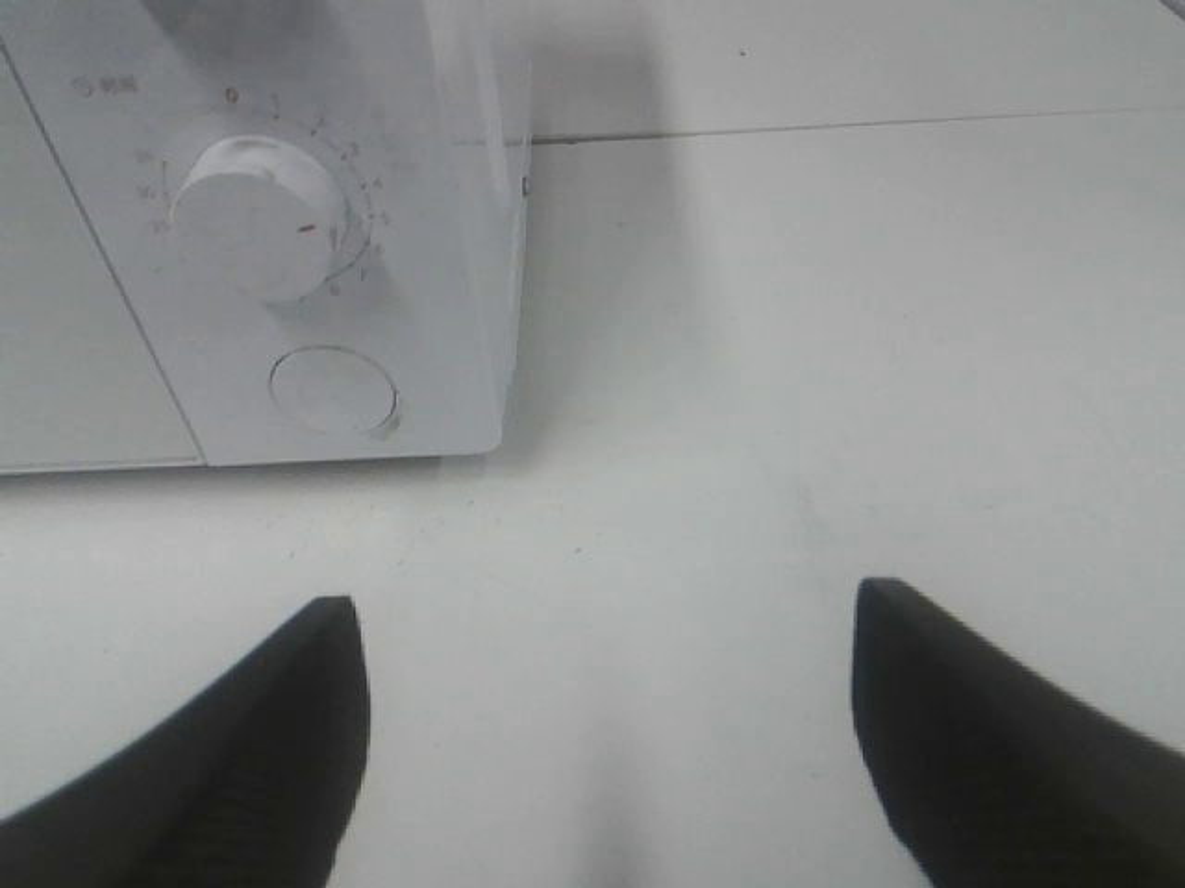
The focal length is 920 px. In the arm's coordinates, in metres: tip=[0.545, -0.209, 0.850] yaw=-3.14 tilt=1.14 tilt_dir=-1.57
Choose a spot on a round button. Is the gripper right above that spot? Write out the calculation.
Round button: pixel (336, 389)
Where the gripper would land: below the image
Error right in the image: about -0.070 m
Error up in the image: about 0.131 m
Image right, in the arm's axes = (cos(yaw), sin(yaw)) = (cos(-3.14), sin(-3.14)) = (-1.000, -0.002)
Image up, in the arm's axes = (-sin(yaw), cos(yaw)) = (0.002, -1.000)
Move = error right * image right + error up * image up = -0.070 * (-1.000, -0.002) + 0.131 * (0.002, -1.000) = (0.070, -0.131) m
Target = tip + move = (0.545, -0.209) + (0.070, -0.131) = (0.615, -0.340) m
Length of the move = sqrt(0.070^2 + (-0.131)^2) = 0.149 m
Lined up (within 0.02 m)? 0.149 >= 0.02, so no
